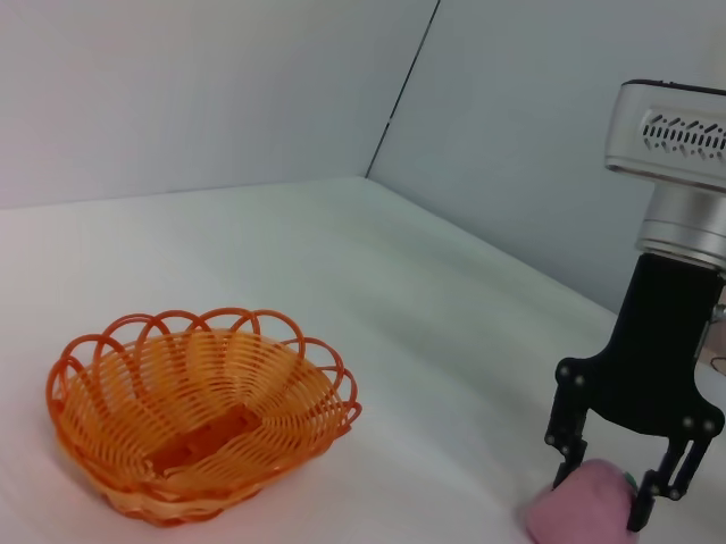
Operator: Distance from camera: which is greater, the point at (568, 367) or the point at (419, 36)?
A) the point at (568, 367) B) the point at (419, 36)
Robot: B
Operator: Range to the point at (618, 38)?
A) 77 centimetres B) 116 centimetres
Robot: A
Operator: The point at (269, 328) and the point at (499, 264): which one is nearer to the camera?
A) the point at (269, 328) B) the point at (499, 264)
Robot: A
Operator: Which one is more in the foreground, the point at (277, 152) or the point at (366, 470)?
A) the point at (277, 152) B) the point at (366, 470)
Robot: B
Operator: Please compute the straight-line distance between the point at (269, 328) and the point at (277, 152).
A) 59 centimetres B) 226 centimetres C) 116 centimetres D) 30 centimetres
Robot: D
